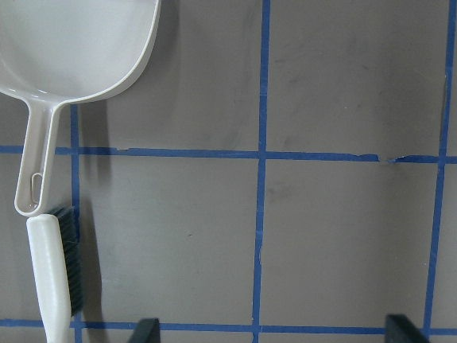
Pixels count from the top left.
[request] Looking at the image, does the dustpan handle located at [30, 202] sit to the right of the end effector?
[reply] no
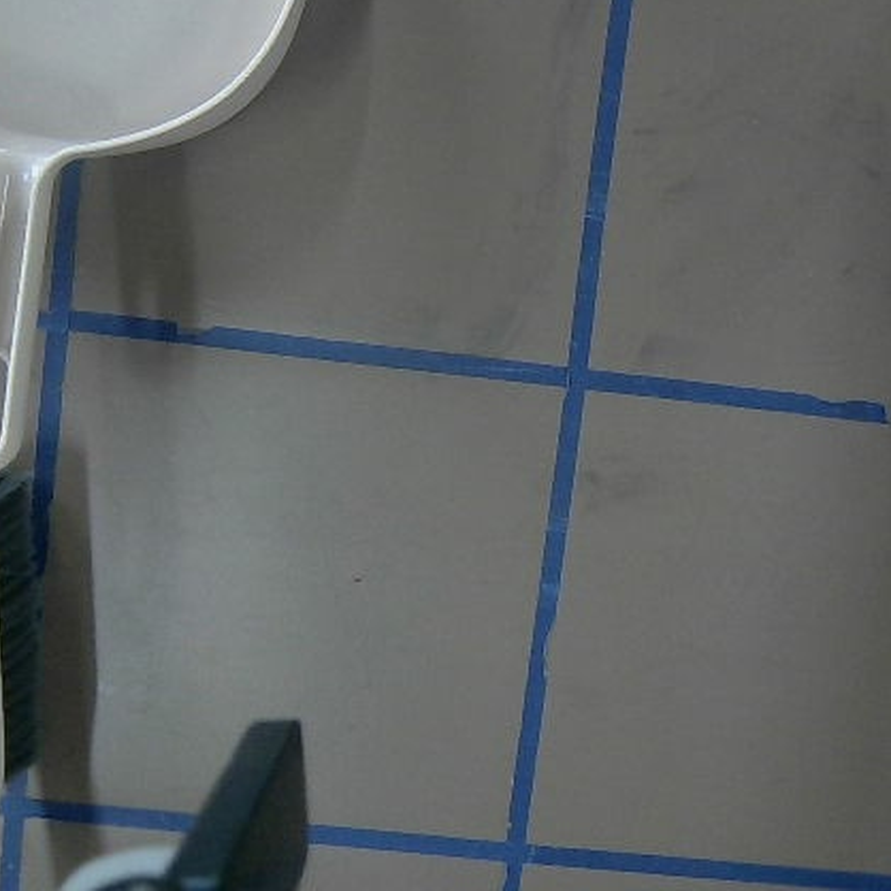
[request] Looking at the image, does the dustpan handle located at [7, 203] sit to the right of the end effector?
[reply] no
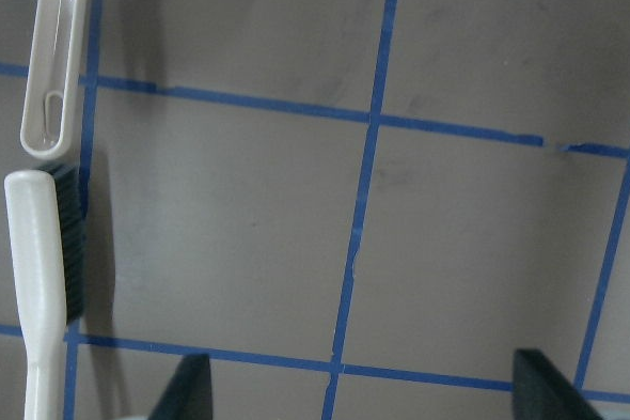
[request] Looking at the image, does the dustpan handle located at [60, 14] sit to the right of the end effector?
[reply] no
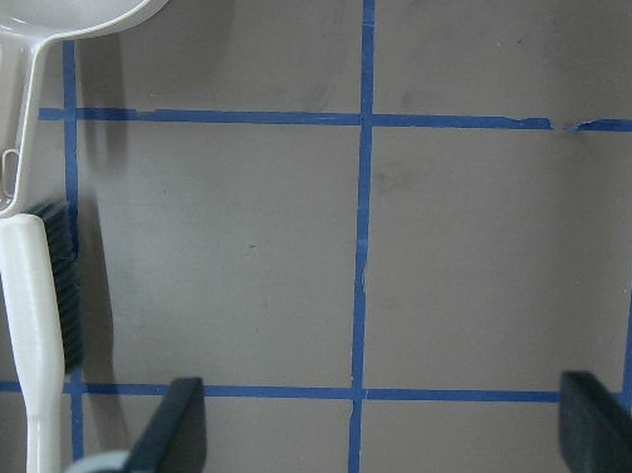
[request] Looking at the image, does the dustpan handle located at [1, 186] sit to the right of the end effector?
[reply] no
